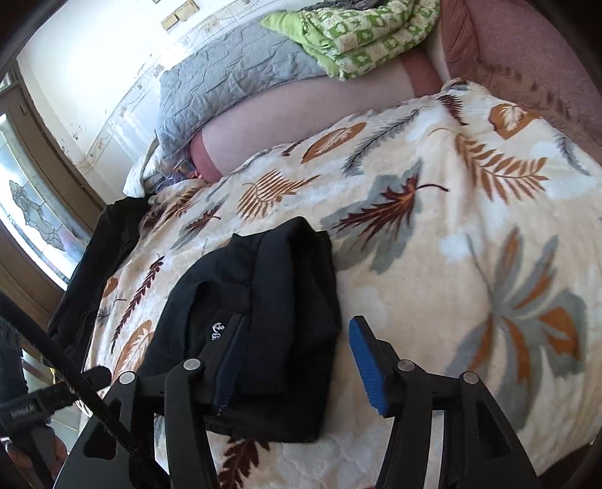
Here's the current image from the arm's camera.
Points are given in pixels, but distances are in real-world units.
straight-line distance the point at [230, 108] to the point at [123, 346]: 65.2 centimeters
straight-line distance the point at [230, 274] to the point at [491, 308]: 20.4 centimeters
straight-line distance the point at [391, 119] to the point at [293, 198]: 27.3 centimeters
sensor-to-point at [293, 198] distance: 32.1 centimeters
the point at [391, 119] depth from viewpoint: 36.9 centimeters
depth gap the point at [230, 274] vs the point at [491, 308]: 8.3 centimeters
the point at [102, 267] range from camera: 52.6 centimeters
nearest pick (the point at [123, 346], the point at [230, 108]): The point at [123, 346]
